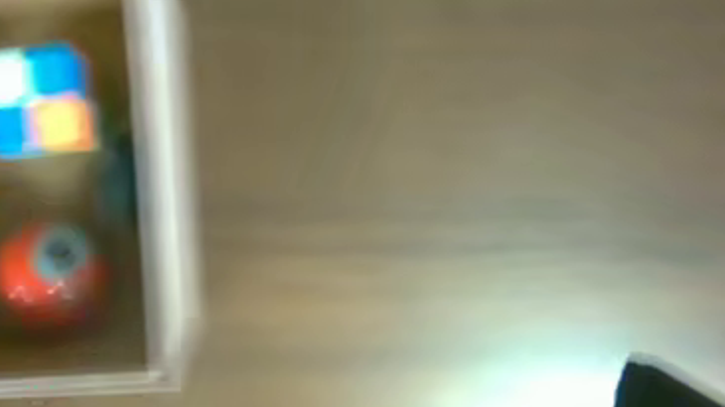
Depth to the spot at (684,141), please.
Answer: 416 mm
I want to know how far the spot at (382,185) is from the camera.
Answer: 391 mm
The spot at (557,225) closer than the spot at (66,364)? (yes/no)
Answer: No
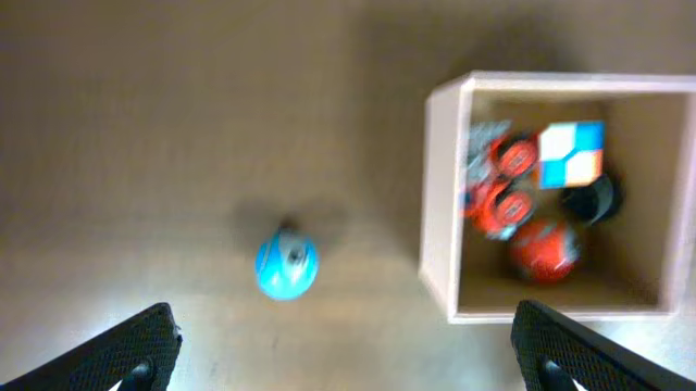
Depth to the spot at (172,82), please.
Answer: 339 mm
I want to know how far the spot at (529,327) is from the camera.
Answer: 88 mm
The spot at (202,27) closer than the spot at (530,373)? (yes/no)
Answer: No
